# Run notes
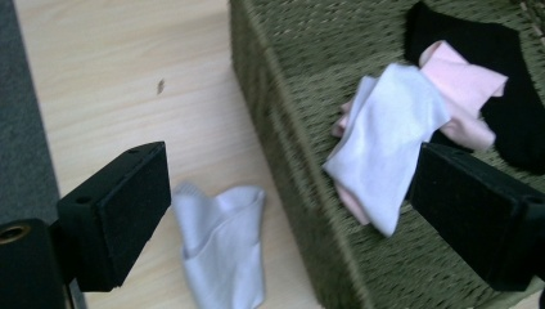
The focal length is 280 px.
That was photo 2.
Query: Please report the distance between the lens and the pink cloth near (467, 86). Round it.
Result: About 30cm.
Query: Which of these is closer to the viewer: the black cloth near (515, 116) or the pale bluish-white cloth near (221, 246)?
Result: The pale bluish-white cloth.
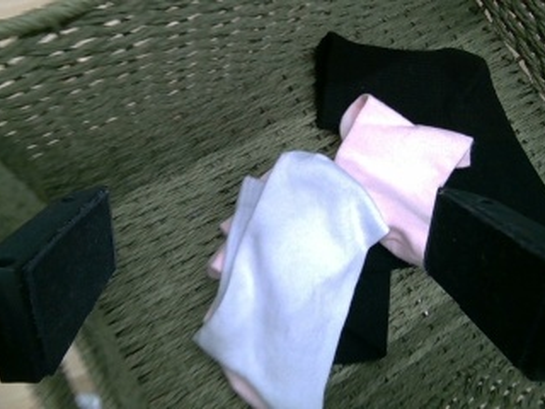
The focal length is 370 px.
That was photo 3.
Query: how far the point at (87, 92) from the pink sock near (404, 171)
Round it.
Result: About 20cm.
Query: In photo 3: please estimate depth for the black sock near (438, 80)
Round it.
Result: About 29cm.
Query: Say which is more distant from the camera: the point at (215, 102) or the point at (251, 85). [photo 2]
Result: The point at (215, 102).
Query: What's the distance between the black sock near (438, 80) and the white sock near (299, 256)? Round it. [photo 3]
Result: About 19cm.
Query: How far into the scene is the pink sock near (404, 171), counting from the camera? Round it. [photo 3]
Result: About 26cm.
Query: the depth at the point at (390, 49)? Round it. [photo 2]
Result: About 32cm.
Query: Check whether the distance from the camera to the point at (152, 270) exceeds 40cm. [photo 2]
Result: No.
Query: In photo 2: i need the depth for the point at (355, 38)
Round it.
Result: About 32cm.
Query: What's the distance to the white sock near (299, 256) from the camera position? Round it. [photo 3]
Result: About 21cm.
